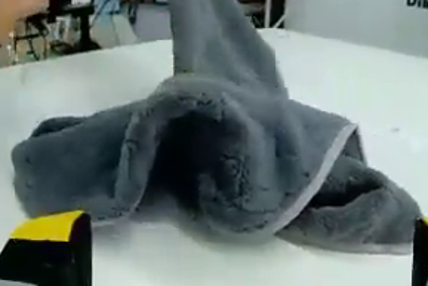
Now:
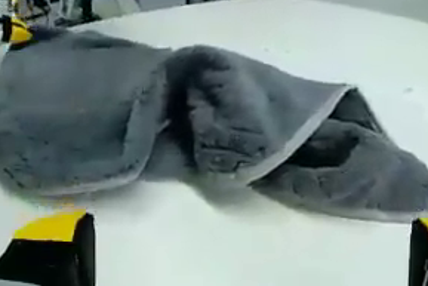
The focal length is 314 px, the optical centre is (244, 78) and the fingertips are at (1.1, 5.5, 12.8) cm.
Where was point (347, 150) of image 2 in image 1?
[347, 187]
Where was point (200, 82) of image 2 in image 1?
[199, 115]
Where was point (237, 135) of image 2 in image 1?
[238, 173]
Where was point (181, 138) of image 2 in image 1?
[182, 171]
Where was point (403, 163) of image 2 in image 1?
[397, 202]
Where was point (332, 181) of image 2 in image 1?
[334, 221]
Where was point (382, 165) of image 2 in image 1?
[379, 205]
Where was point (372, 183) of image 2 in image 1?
[369, 224]
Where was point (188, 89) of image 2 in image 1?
[187, 123]
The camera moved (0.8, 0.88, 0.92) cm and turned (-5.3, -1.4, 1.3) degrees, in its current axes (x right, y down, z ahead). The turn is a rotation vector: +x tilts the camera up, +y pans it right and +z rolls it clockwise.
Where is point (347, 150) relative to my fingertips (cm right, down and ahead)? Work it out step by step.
Same point in image 1: (347, 187)
Lens distortion: too large to triangulate
Estimated depth ≈ 19.3 cm
Right of the camera ≈ 6.7 cm
Down from the camera ≈ 4.7 cm
Offset = (right, down, depth) - fingertips = (6.7, 4.7, 19.3) - (1.1, 5.5, 12.8) = (5.6, -0.8, 6.5) cm
Between the fingers? no
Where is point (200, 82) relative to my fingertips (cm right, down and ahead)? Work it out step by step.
Same point in image 1: (199, 115)
Lens distortion: small
Corrected for the turn = (199, 115) rotated by (5.3, 1.4, -1.3) degrees = (208, 87)
Parallax in x = 208 - 200 = 8 px, too small to triangulate
Estimated depth ≈ 22.4 cm
Right of the camera = (x - centre x) * depth / focal length = (200 - 244) * 22.4 / 314 = -3.1 cm
Down from the camera = (y - centre y) * depth / focal length = (82 - 78) * 22.4 / 314 = 0.3 cm
Offset = (right, down, depth) - fingertips = (-3.1, 0.3, 22.4) - (1.1, 5.5, 12.8) = (-4.2, -5.2, 9.6) cm
Between the fingers? no
